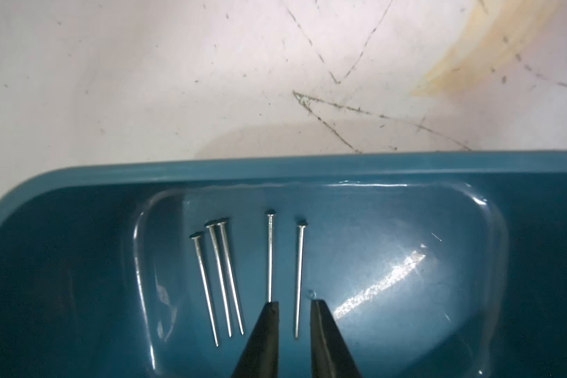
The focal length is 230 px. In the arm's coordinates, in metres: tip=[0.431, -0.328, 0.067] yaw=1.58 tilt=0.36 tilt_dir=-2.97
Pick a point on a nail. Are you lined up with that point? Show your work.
Nail: pixel (196, 236)
Where the gripper would land: (300, 265)
Error right in the picture ≈ -0.062 m
Error up in the picture ≈ 0.018 m
Picture right, in the arm's axes = (cos(yaw), sin(yaw)) = (cos(1.58), sin(1.58)) = (-0.009, 1.000)
Picture up, in the arm's axes = (-sin(yaw), cos(yaw)) = (-1.000, -0.009)
Move = error right * picture right + error up * picture up = -0.062 * (-0.009, 1.000) + 0.018 * (-1.000, -0.009) = (-0.017, -0.062) m
New position = tip + move = (0.431, -0.328) + (-0.017, -0.062) = (0.414, -0.390) m
Length of the move = sqrt((-0.017)^2 + (-0.062)^2) = 0.064 m
Lined up (within 0.02 m)? 0.064 >= 0.02, so no
